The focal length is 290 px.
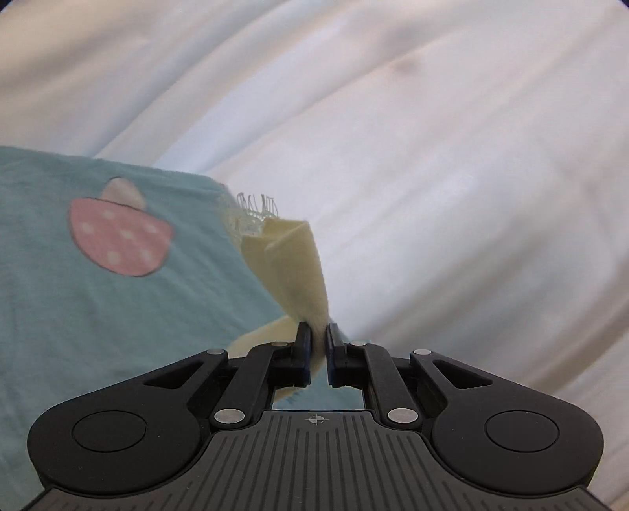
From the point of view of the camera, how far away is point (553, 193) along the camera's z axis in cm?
36.5

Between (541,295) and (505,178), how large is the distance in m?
0.204

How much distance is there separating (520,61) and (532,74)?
32 mm

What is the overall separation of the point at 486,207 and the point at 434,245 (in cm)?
10.9

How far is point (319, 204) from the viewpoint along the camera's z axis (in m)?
0.500

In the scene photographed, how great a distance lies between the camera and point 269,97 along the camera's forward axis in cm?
42.7

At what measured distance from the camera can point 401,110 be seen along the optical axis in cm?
43.0

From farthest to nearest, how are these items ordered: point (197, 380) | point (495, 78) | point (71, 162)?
1. point (495, 78)
2. point (71, 162)
3. point (197, 380)

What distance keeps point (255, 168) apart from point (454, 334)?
0.450m

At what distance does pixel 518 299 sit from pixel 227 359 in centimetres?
48.0

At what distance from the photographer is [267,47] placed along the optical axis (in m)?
0.346

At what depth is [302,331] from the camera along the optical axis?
11.3 cm

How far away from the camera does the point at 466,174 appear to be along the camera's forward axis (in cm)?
41.7

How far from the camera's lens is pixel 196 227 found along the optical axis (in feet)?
1.218

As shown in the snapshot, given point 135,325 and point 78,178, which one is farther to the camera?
point 78,178

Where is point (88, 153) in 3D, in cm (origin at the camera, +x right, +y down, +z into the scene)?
(-29.1, -13.7, 27.9)

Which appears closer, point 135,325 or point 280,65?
point 135,325

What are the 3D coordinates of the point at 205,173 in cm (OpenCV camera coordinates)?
(-19.8, -15.5, 49.2)

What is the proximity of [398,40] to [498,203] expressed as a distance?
324 millimetres

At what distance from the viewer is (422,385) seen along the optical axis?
7.8 cm

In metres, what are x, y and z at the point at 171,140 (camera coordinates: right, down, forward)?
(-0.219, -0.181, 0.388)

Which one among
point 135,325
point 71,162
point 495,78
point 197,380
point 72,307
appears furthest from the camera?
point 495,78

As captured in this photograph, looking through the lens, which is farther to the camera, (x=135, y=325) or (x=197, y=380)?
(x=135, y=325)
